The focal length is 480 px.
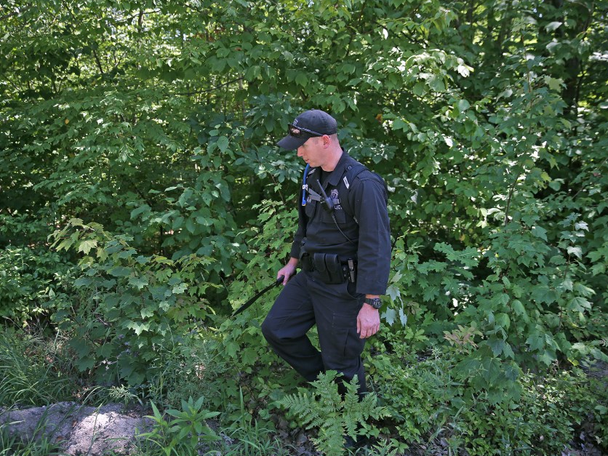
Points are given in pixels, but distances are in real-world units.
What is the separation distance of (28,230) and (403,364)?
12.7 ft

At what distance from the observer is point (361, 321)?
272 cm

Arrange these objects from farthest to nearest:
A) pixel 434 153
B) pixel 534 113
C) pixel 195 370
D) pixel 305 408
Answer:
pixel 434 153 > pixel 534 113 > pixel 195 370 > pixel 305 408

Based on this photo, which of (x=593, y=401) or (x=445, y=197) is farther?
(x=445, y=197)

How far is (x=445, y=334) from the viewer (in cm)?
328

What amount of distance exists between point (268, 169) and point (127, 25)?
287 centimetres

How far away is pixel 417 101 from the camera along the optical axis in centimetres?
511

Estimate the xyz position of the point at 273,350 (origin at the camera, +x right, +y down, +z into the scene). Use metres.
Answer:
(-0.20, 0.82, 3.21)

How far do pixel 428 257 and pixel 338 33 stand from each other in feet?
8.63

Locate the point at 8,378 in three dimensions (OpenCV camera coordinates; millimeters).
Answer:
(-2001, 1019, 3254)

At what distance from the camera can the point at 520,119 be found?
161 inches

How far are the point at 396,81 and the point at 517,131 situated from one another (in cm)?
118

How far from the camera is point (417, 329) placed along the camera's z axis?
12.4 feet

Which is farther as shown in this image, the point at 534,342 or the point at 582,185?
the point at 582,185

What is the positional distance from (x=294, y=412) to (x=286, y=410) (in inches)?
30.6

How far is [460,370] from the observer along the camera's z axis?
10.5 feet

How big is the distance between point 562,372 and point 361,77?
3.03 meters

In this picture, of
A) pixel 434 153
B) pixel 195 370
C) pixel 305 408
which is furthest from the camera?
pixel 434 153

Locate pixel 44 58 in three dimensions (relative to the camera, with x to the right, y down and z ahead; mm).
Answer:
(-2830, -1845, 5240)

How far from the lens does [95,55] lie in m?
5.59

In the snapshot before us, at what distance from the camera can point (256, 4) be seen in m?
4.76

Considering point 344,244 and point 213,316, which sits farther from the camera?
point 213,316

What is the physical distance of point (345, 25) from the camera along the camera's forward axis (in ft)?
15.4
